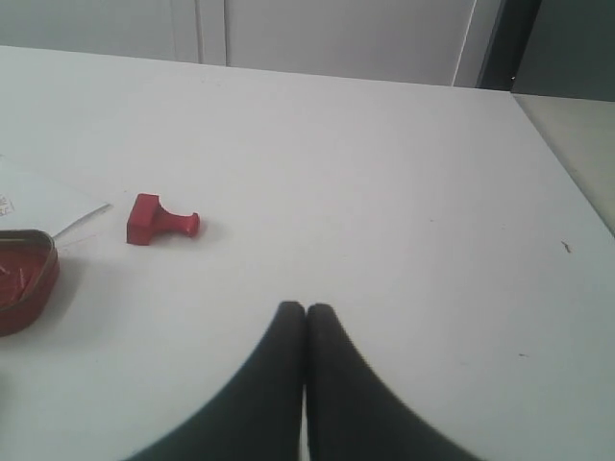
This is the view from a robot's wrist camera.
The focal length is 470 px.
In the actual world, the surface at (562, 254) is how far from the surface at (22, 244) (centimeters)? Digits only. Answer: 43.7
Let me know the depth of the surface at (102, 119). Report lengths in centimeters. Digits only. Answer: 57.3
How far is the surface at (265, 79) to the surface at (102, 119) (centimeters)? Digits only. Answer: 23.8
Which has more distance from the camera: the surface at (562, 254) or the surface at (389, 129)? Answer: surface at (389, 129)
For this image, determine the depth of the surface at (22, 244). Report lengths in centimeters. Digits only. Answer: 36.2
